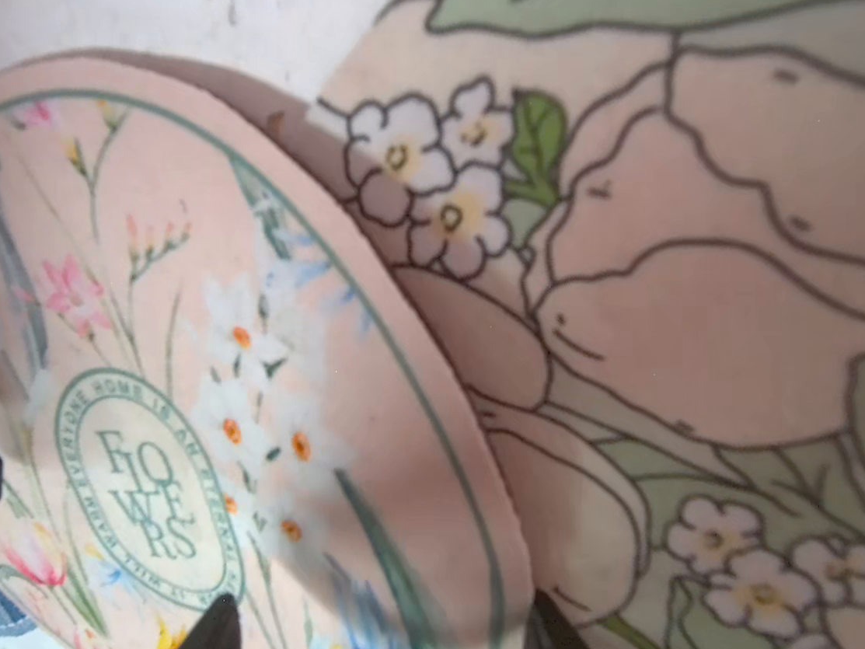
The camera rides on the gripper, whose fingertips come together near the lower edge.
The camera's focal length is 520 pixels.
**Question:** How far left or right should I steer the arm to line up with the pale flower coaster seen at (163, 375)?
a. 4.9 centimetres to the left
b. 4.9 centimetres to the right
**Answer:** a

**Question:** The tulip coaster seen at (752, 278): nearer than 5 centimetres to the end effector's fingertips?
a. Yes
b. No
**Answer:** b

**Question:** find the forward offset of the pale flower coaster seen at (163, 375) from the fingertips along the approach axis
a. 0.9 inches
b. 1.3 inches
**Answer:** b

